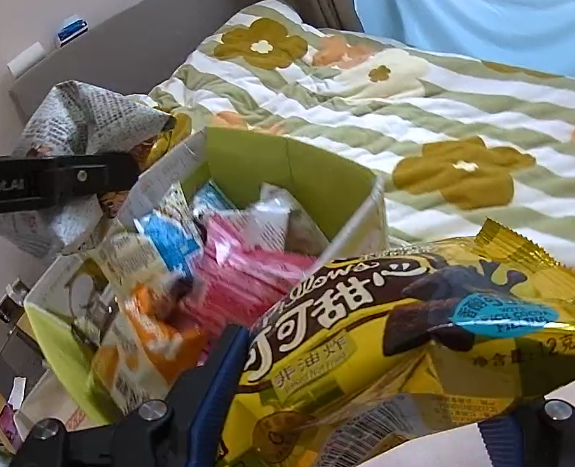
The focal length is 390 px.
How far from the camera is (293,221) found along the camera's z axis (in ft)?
1.242

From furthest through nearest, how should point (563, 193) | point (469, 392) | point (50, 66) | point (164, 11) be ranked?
point (164, 11)
point (50, 66)
point (563, 193)
point (469, 392)

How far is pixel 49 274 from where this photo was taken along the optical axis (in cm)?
35.6

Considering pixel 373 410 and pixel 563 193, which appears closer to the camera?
pixel 373 410

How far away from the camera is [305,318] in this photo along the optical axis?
10.3 cm

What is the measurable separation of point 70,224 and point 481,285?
184 millimetres

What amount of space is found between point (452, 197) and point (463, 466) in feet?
1.692

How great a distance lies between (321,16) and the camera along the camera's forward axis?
1353mm

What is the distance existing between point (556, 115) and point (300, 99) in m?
0.685

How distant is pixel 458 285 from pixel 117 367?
0.238 m

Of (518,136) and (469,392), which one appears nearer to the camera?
(469,392)

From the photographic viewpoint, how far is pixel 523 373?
0.208 feet

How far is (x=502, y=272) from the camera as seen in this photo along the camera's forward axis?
0.285 ft

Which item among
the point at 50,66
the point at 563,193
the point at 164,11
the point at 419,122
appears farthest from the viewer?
the point at 164,11

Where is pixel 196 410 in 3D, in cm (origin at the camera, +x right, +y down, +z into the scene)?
(-2.2, 4.0, 8.1)

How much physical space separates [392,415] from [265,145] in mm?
358

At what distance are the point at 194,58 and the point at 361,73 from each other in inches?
21.37

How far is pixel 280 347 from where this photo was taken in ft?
0.331

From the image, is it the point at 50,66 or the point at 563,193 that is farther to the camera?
the point at 50,66

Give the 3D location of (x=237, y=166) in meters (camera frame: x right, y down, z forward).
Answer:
(-0.059, -0.077, 0.450)

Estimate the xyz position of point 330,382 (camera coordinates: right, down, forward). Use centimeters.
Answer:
(0.9, 3.3, 8.1)

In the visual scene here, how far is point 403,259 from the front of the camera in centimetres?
10.2

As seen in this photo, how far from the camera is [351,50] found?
1.173 m
